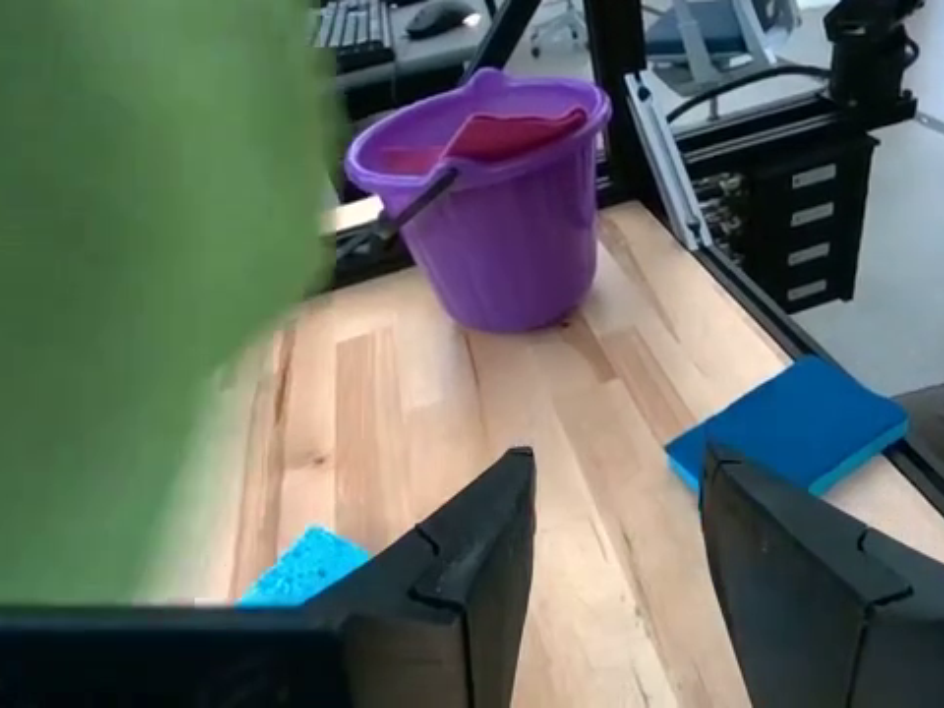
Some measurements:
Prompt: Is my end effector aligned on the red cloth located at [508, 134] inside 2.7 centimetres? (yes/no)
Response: no

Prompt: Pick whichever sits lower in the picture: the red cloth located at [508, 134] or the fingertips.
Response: the fingertips

